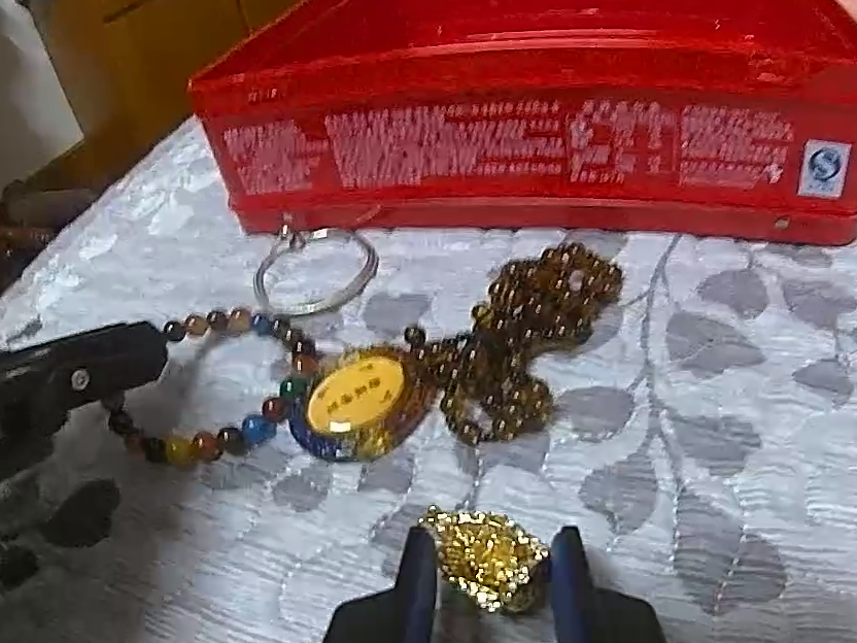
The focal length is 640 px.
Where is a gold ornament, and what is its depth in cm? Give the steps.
Pixel: (488, 557)
Edges: (459, 589), (509, 519)
Span in the image = √((509 − 459)² + (589 − 519)²) = 86 px
Actual span ≈ 1.8 cm
Depth = focal length × actual span / span in the image = 640 × 1.8 / 86 = 13.4 cm
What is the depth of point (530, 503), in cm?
14.6
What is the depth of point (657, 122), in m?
0.176
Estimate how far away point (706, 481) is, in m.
0.143
